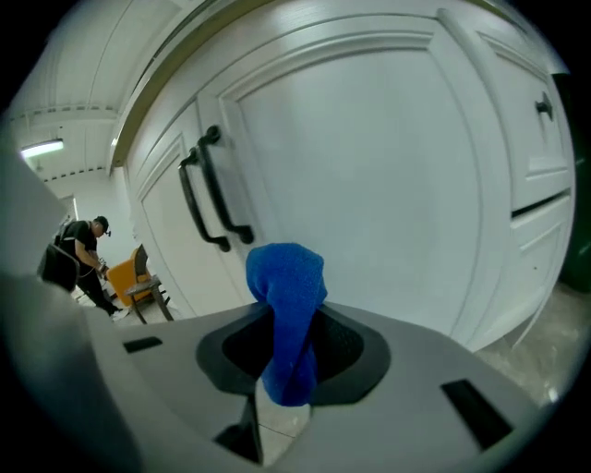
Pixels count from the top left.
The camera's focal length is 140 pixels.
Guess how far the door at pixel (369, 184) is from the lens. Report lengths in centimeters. 9.9 centimeters.
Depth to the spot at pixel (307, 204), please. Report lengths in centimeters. 11.8 centimeters.
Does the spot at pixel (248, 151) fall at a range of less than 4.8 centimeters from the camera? No.
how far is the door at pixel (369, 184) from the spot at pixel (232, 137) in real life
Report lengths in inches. 5.2 inches.
